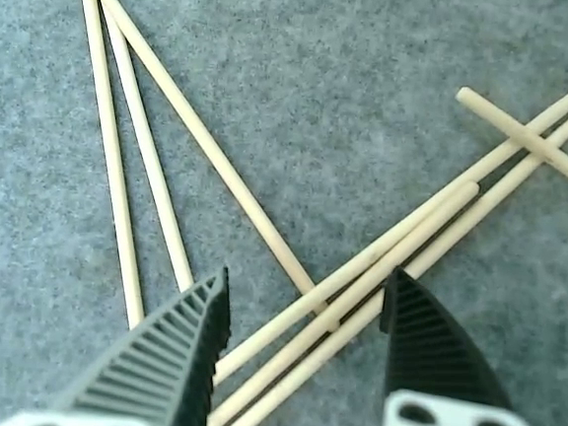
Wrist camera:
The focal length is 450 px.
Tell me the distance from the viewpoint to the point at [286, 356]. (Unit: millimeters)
Somewhere near 132mm.
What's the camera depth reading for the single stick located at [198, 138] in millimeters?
Approximately 138mm.
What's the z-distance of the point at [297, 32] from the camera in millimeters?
Estimated at 141mm.
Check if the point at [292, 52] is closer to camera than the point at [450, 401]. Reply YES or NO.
NO
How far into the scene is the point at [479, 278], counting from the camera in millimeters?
I'd estimate 137mm.
